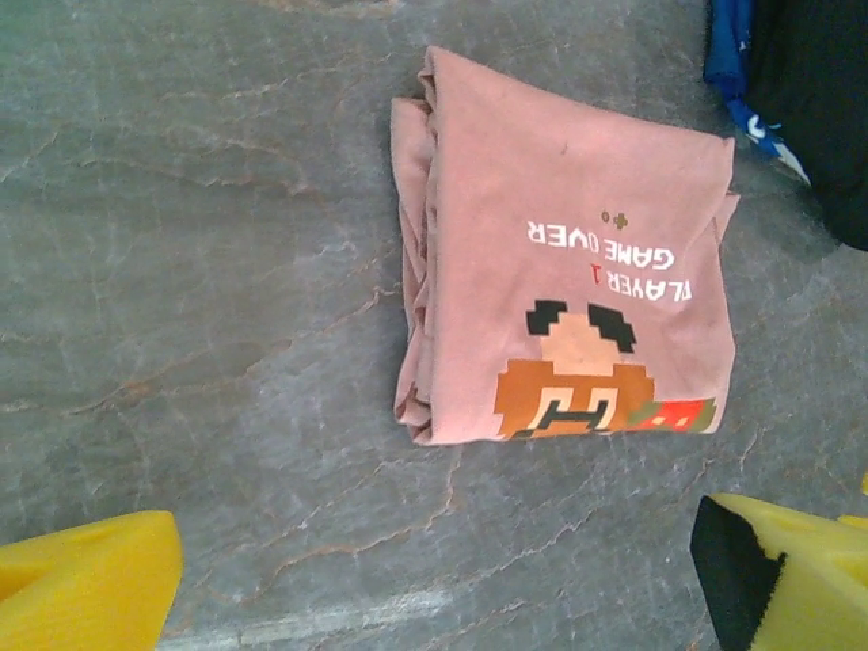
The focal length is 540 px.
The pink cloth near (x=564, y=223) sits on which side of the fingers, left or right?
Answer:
right
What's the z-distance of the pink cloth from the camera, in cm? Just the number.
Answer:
31.5
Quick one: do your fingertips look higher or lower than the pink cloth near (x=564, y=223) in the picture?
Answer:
lower
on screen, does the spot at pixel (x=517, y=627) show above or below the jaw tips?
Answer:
below
